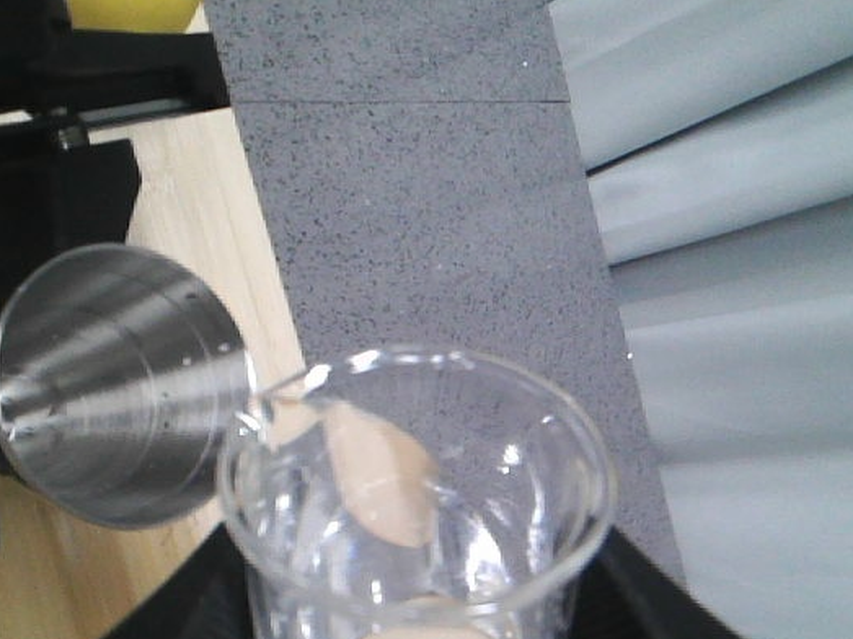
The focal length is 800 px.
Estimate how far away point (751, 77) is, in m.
0.492
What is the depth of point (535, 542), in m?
0.125
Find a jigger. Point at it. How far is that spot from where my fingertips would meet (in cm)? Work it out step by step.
Where the fingertips would meet: pixel (423, 576), depth ≈ 11.7 cm
Jigger: pixel (111, 387), depth ≈ 15.1 cm
Forward = object depth − fingertip depth = 15.1 − 11.7 = 3.4 cm
Right of the fingertips ≈ -5.9 cm
Down from the fingertips ≈ -2.7 cm
Distance = √(forward² + right² + down²) = √(3.4² + (-5.9)² + (-2.7)²) = 7.3 cm
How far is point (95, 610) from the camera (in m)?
0.254
